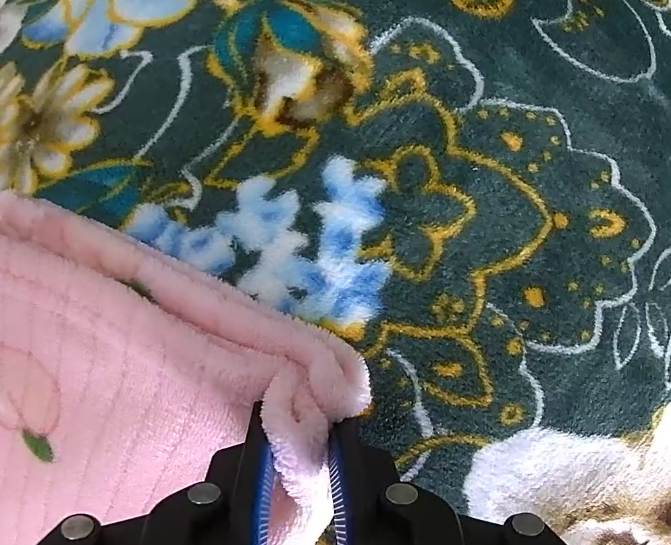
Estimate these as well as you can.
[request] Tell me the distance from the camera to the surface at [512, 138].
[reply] 12.4 cm.
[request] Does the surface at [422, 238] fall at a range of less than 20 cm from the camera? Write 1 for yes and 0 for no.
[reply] 1
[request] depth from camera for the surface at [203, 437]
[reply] 11.5 cm.
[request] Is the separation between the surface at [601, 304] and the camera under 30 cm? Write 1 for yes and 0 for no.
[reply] 1
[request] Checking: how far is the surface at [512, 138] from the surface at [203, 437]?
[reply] 13.7 cm.
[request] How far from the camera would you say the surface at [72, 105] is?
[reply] 14.5 cm.
